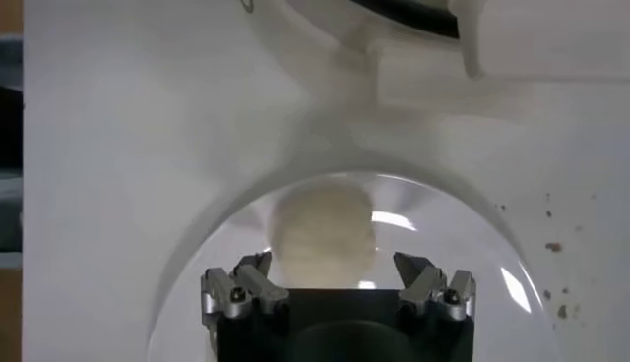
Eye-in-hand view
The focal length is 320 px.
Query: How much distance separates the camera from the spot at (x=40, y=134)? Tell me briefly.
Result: That's 10.3 inches.
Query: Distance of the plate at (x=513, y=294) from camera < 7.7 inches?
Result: nope
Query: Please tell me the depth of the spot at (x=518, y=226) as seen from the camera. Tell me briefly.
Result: Looks like 11.4 inches.
